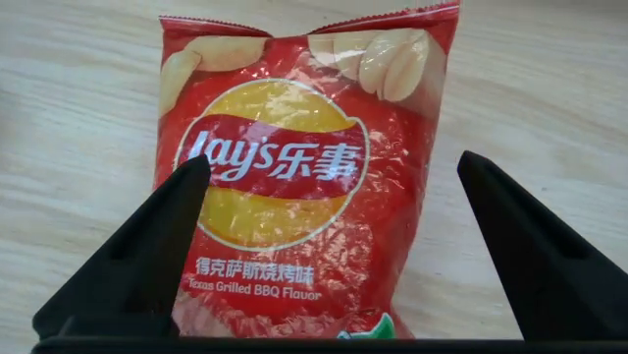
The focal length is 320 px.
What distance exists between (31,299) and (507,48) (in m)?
0.376

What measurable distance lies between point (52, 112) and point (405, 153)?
0.805 ft

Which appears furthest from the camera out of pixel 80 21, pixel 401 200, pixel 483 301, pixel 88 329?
pixel 80 21

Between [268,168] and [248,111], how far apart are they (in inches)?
1.15

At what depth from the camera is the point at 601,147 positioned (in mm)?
238

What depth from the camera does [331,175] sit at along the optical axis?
0.139m

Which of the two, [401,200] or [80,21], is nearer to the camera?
[401,200]

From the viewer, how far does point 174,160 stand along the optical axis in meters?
0.147

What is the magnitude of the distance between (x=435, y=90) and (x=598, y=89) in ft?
0.621

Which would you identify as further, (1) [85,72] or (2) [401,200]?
(1) [85,72]

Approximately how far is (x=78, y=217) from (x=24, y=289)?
0.164 ft

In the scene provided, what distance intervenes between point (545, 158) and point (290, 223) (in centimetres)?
20.7

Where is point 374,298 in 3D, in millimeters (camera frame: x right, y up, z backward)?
(24, -48, -127)

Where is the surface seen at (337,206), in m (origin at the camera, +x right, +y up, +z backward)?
(0.010, -0.013, -0.135)

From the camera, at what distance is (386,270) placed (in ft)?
0.428

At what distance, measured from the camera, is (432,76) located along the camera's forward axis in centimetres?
15.4

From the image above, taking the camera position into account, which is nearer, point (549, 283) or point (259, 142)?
point (549, 283)

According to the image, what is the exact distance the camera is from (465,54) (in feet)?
0.839

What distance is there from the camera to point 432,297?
0.209 metres

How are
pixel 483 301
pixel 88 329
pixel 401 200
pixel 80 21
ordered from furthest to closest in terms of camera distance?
pixel 80 21 → pixel 483 301 → pixel 401 200 → pixel 88 329

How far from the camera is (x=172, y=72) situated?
164 millimetres

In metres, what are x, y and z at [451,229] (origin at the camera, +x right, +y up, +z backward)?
(0.095, -0.037, -0.223)

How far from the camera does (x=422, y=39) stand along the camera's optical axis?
152 mm
